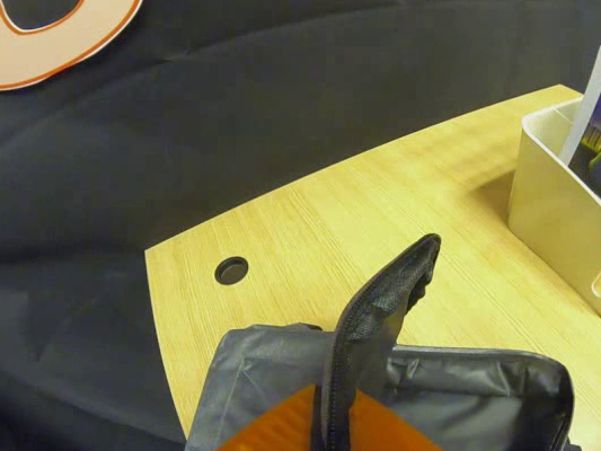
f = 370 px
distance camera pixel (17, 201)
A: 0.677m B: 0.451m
B
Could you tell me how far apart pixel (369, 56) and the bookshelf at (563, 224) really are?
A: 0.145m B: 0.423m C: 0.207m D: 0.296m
B
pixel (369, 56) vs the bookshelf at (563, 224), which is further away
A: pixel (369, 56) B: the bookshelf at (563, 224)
A
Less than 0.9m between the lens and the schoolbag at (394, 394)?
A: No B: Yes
B
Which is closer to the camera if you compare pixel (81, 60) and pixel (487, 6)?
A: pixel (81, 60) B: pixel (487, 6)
A
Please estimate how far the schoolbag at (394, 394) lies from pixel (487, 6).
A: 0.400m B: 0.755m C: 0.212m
B
